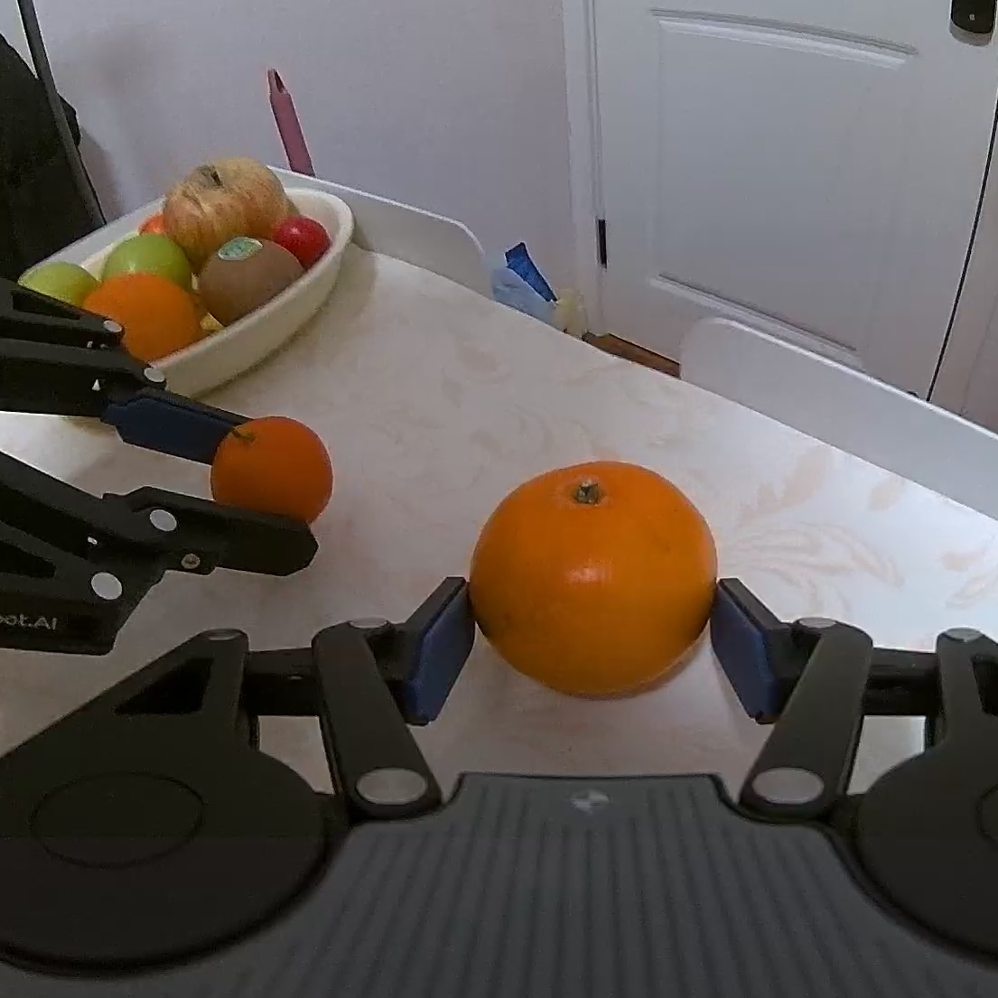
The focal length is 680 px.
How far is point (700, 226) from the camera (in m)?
1.259
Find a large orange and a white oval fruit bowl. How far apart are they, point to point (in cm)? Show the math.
Large orange: pixel (595, 567), depth ~ 11.7 cm
White oval fruit bowl: pixel (224, 355), depth ~ 24.8 cm
Gap across the image ~ 16.1 cm
Depth gap = 24.8 - 11.7 = 13.1 cm
Straight-line distance = sqrt(gap across the image**2 + depth gap**2) = sqrt(16.1**2 + 13.1**2) = 20.8 cm
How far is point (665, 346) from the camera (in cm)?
152.0
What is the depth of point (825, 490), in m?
0.205
